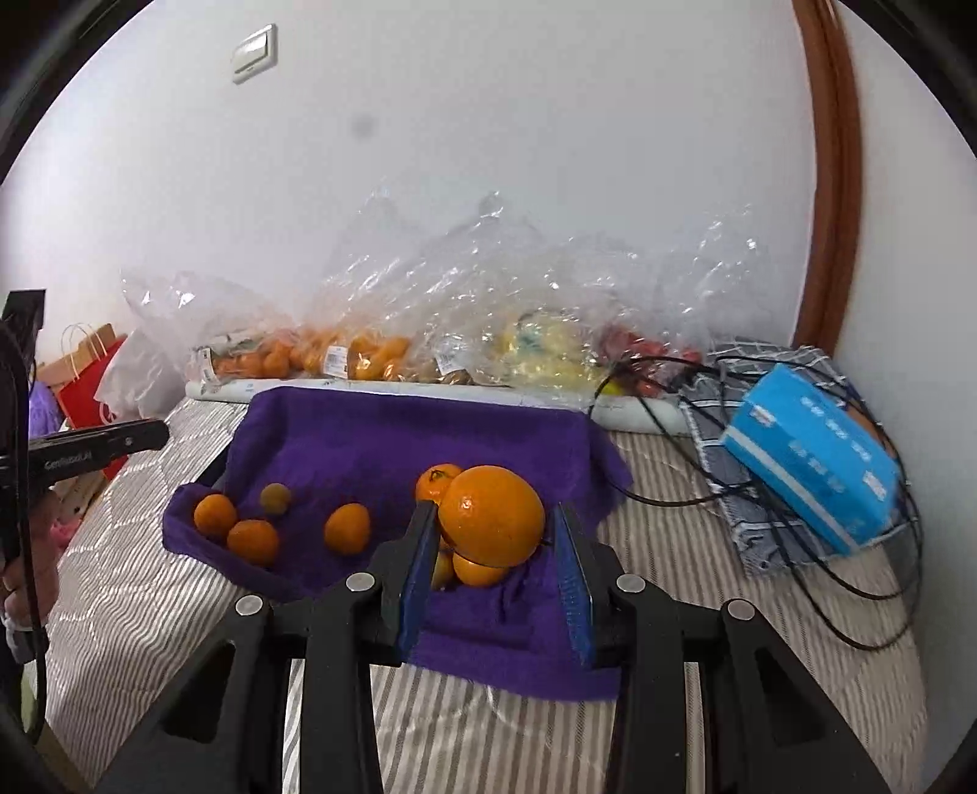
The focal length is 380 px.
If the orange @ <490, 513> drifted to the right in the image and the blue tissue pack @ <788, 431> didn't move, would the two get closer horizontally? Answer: Yes.
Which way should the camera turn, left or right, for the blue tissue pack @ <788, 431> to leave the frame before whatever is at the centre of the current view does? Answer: Left.
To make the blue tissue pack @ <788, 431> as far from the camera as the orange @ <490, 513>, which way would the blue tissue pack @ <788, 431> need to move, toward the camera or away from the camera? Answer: Toward the camera.
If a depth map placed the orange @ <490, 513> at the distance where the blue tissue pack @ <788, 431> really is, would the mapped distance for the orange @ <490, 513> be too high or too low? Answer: Too high.
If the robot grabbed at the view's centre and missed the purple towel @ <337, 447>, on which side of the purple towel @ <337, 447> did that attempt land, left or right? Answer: Right.
